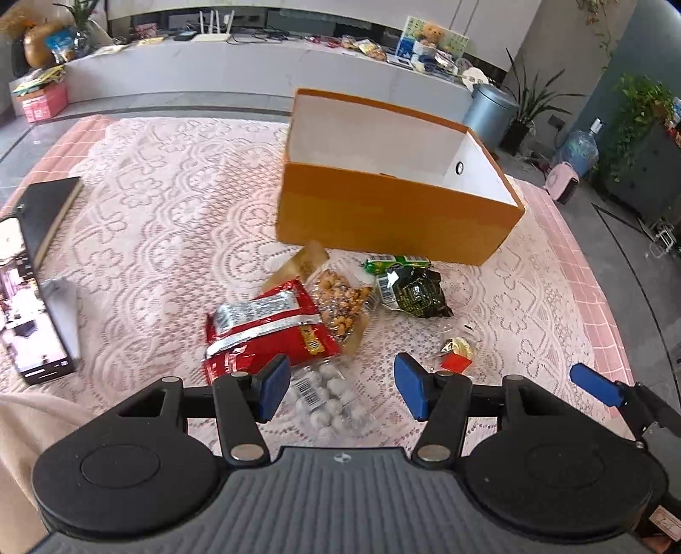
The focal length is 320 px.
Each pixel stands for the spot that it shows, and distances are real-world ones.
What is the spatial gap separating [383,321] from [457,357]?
88mm

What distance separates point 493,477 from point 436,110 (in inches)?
73.13

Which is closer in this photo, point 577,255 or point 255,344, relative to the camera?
point 255,344

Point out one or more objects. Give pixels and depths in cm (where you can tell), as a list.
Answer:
- white-ball packet (325,402): 25.8 cm
- black book (46,213)

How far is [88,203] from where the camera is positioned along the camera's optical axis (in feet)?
1.085

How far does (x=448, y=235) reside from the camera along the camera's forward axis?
364mm

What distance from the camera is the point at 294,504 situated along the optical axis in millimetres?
48

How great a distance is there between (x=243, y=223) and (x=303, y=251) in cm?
9.5

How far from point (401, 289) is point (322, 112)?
0.287 m

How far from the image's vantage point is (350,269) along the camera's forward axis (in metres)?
0.366

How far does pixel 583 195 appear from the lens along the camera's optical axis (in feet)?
5.856

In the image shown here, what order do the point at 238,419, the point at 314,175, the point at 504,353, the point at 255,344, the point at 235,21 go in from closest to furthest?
the point at 238,419 → the point at 255,344 → the point at 314,175 → the point at 504,353 → the point at 235,21

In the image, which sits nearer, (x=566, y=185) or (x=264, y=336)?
(x=264, y=336)

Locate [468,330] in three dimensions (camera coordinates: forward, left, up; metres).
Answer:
(0.355, -0.150, -0.055)

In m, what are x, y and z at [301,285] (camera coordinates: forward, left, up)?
(0.317, 0.041, -0.001)

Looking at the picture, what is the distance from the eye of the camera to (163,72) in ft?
4.019

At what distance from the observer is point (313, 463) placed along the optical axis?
59 millimetres

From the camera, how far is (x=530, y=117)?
1.553m
